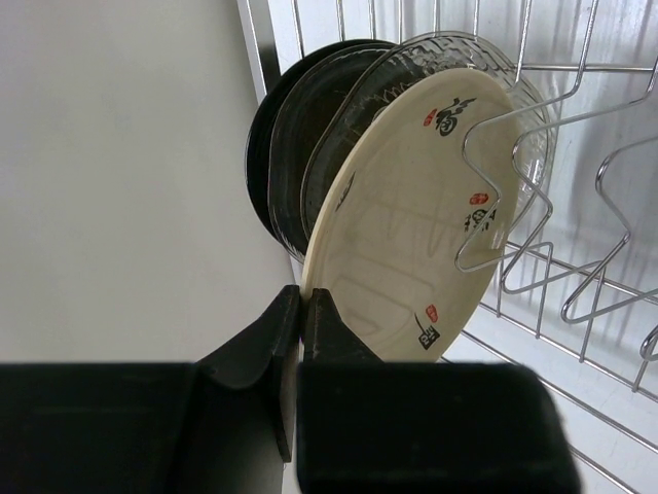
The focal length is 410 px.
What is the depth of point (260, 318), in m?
0.11
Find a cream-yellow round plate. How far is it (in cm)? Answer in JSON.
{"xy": [405, 201], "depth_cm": 17.2}
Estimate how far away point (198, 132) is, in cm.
51.5
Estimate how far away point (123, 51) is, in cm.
43.9
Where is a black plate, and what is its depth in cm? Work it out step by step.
Pixel: (316, 97)
Edge pixels: (273, 225), (349, 47)
Apparent span = √((349 − 273)² + (225 − 47)²) = 194 px
Physical span ≈ 10.9 cm
Distance = focal length × physical span / apparent span = 410 × 10.9 / 194 = 23.0 cm
